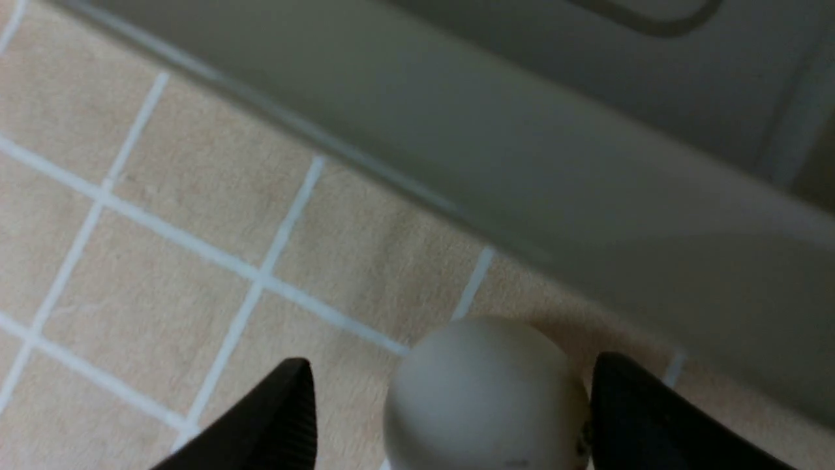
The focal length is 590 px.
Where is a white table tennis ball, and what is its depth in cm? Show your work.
Location: (485, 400)
Edge pixels: (388, 393), (586, 393)
Apparent size = 586 − 388 = 198 px
True size ≈ 3.6 cm
Depth = focal length × true size ÷ apparent size = 590 × 3.6 ÷ 198 = 10.7 cm
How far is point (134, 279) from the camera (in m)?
0.15
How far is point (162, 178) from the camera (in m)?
0.15
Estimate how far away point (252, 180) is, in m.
0.15
